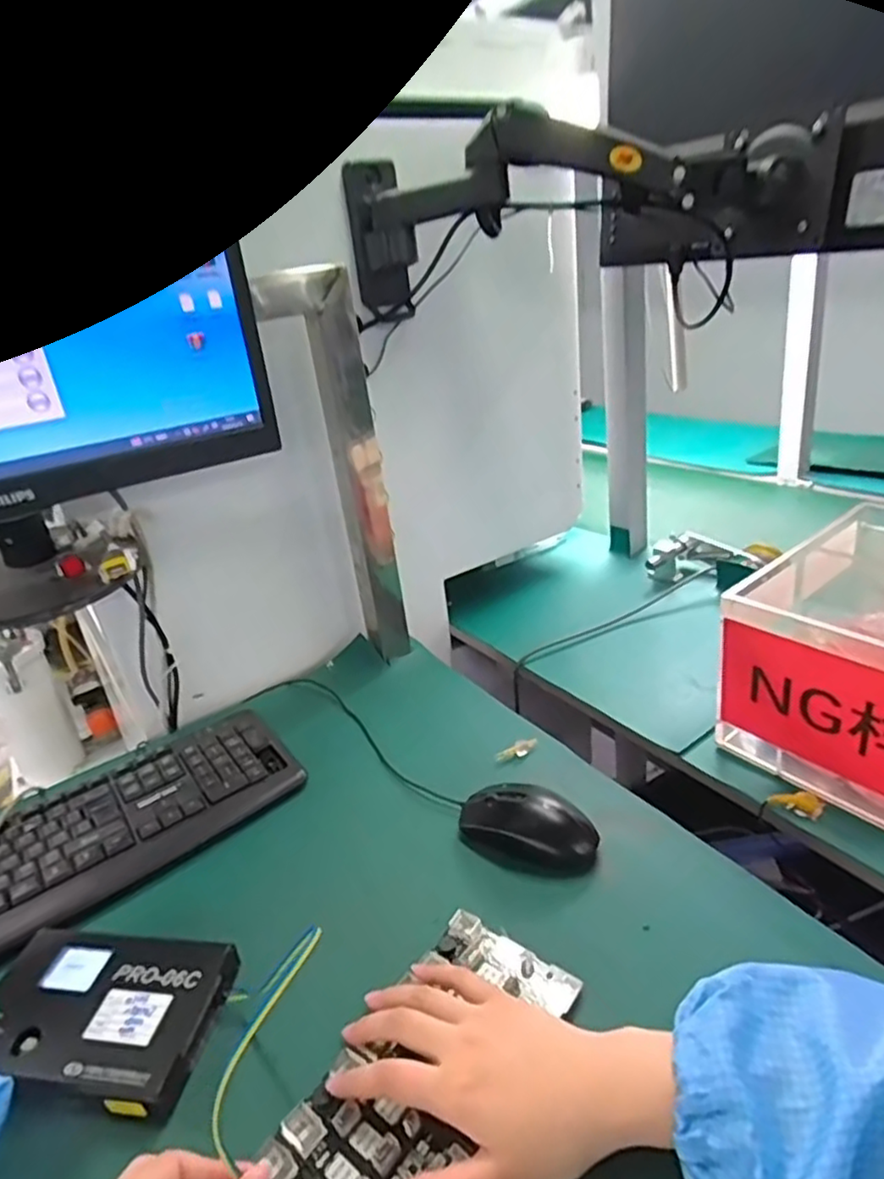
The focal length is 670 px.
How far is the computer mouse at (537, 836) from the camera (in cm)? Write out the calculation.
Edges: (460, 810), (599, 845)
Real span ~ 11.9 cm
Span in the image = sqrt((599 - 460)**2 + (845 - 810)**2) = 143 px
Depth = focal length * real span / span in the image = 670 * 11.9 / 143 = 55.8 cm
